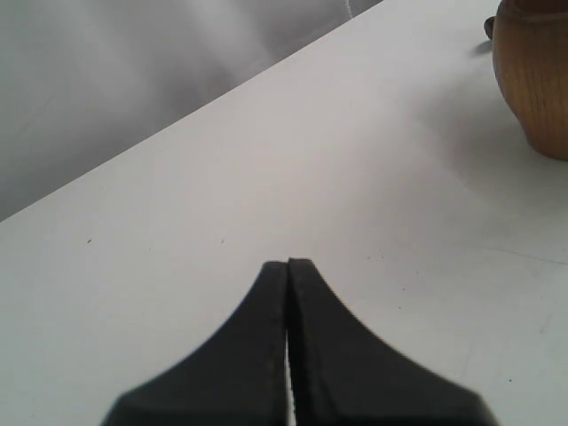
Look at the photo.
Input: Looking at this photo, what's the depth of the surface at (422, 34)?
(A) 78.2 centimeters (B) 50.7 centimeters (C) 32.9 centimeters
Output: B
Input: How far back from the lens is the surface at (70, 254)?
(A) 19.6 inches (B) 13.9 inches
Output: A
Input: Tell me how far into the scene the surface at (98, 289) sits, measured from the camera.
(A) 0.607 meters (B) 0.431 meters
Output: B
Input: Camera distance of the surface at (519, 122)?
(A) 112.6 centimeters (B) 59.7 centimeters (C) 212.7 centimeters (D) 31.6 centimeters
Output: D
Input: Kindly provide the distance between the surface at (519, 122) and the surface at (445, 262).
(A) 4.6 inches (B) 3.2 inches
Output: A
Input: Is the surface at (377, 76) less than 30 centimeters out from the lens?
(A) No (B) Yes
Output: A
